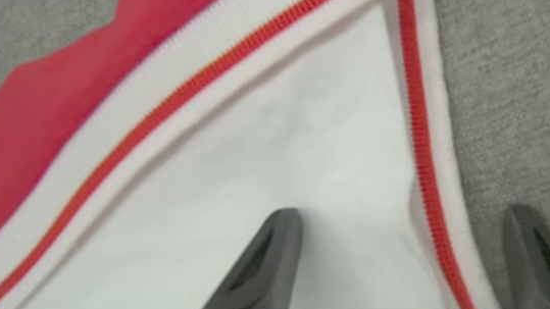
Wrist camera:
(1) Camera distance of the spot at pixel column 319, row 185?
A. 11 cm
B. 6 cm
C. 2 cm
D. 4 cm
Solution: A
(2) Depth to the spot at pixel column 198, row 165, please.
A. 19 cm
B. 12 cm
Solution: B
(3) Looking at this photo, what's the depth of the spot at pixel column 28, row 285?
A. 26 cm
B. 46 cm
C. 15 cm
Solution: C
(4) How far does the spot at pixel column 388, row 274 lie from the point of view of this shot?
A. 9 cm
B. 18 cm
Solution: A
